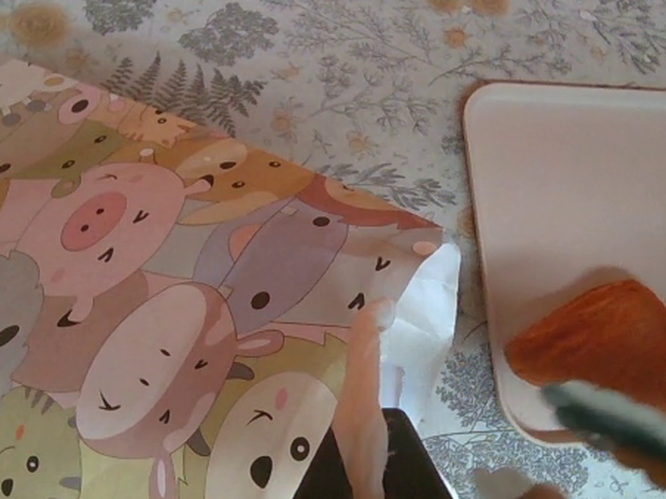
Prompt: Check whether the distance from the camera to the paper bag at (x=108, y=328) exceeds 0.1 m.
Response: Yes

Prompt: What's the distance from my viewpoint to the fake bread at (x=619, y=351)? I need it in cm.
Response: 34.7

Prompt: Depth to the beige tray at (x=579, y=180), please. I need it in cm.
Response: 43.4

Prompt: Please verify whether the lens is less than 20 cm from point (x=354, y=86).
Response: No

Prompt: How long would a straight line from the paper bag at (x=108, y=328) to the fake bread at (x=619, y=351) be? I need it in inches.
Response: 11.9

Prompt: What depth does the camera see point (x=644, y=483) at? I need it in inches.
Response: 14.5

